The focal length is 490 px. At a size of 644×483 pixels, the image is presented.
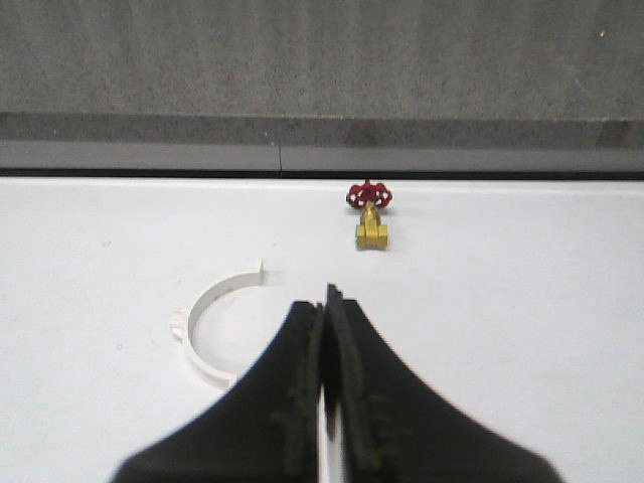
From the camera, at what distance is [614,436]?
0.386 m

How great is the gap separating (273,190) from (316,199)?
0.184 ft

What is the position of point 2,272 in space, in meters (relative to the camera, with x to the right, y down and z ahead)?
(-0.330, 0.055, 0.512)

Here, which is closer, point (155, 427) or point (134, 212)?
point (155, 427)

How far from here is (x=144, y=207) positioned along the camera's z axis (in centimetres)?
58.2

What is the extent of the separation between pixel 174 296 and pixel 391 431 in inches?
17.80

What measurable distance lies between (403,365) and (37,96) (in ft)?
2.014

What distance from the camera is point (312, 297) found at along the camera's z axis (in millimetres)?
488

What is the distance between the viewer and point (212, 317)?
0.472 m

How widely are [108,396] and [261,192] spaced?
0.924 feet

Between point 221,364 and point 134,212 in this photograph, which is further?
point 134,212

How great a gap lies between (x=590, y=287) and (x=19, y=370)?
0.535 meters

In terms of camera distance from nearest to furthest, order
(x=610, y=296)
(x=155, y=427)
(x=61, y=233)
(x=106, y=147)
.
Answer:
(x=155, y=427), (x=610, y=296), (x=61, y=233), (x=106, y=147)

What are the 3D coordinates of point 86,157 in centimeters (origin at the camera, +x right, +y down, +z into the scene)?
(-29.2, -7.6, 61.2)

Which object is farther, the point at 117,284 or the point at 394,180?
the point at 394,180

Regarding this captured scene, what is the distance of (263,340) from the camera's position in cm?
45.2

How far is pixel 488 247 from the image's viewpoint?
53.5cm

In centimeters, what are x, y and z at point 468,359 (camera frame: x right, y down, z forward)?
(12.8, 12.4, 43.6)

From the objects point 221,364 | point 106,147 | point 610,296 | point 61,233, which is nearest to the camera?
point 221,364

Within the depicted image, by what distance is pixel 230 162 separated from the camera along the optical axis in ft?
2.016

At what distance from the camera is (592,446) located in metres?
0.381

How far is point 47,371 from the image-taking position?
43.0 centimetres

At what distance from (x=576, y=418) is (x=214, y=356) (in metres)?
0.304
